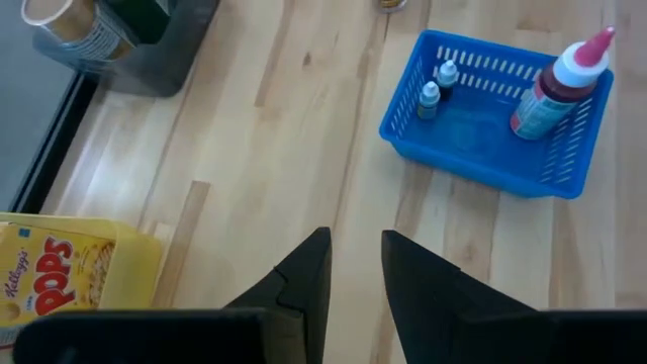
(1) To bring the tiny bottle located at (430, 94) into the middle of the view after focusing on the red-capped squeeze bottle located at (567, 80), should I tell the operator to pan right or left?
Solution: left
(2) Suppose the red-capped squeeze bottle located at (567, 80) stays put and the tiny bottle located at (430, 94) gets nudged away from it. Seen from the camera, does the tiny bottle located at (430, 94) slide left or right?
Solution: left
